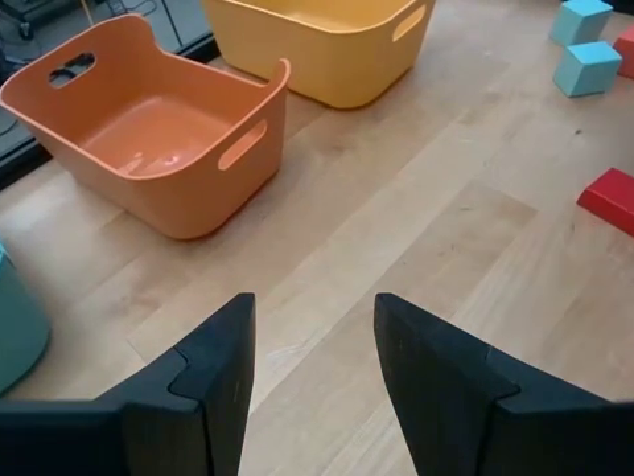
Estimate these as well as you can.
Q: quick one: does the red block located at (633, 205) move right or left to get to the orange bin located at (160, 127)?
A: left
Q: Would 5 in of travel straight ahead put the fingertips short of the orange bin located at (160, 127)? Answer yes or no.
A: yes
Q: Tell me whether the orange bin located at (160, 127) has to head closer to the camera or farther from the camera to reach the red block located at (633, 205).
A: closer
Q: The orange bin located at (160, 127) stays where it is. Does the red block located at (633, 205) need to move up or down in the image to get there?
A: up
